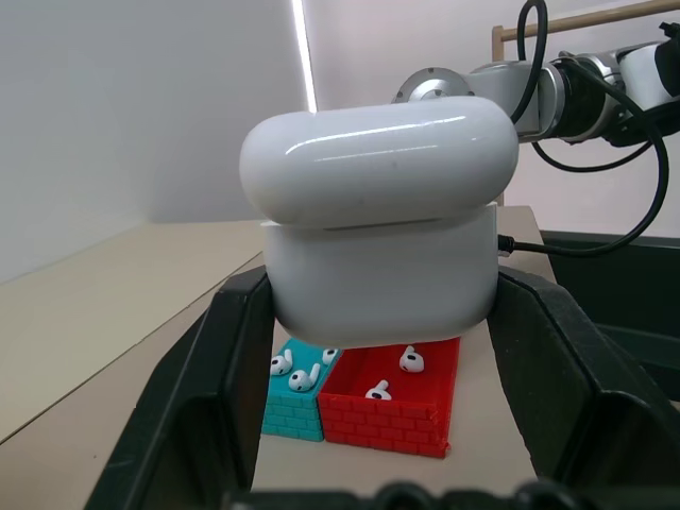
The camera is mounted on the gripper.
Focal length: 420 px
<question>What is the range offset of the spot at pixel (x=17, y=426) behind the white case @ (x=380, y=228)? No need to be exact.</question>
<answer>22 centimeters more distance.</answer>
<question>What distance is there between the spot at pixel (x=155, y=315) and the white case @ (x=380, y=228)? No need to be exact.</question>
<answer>Straight line: 44 centimeters.</answer>
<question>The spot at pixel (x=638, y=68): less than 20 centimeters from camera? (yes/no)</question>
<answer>No.</answer>
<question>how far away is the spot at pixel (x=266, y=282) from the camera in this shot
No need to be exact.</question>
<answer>The camera is 9 centimeters from the spot at pixel (x=266, y=282).</answer>
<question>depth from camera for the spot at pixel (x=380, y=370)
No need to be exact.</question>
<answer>Around 30 centimeters.</answer>
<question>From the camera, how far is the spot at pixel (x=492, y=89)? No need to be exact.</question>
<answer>Estimated at 29 centimeters.</answer>
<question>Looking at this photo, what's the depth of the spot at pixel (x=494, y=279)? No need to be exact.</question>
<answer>The depth is 9 centimeters.</answer>
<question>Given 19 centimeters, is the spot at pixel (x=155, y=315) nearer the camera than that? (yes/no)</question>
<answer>No.</answer>
